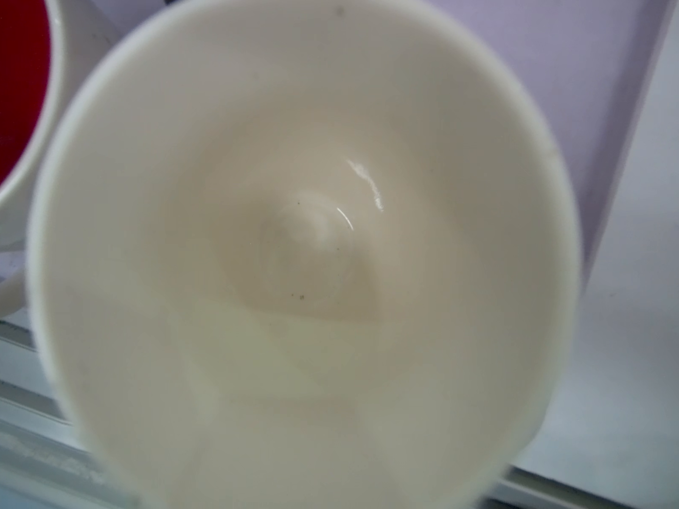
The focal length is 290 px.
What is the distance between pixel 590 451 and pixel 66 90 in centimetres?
24.9

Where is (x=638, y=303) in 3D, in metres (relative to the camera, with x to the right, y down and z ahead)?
(0.146, 0.022, 0.163)

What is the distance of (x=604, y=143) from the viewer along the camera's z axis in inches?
5.99

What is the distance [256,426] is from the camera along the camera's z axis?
0.231 feet

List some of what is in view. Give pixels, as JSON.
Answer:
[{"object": "cream cup", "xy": [304, 242]}]

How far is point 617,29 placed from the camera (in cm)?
15.1

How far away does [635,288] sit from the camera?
16.2cm

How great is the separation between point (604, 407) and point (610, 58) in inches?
6.31

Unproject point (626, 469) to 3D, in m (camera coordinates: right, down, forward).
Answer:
(0.140, 0.100, 0.168)

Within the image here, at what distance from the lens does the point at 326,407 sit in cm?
8.0

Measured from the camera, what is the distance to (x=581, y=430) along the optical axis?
0.539 feet

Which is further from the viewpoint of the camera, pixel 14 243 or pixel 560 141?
pixel 560 141

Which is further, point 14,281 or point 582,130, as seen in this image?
point 582,130

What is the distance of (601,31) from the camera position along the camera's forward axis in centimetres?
15.0

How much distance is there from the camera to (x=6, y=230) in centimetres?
5.9

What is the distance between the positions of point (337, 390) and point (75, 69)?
0.101 m

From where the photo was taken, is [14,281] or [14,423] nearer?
[14,281]
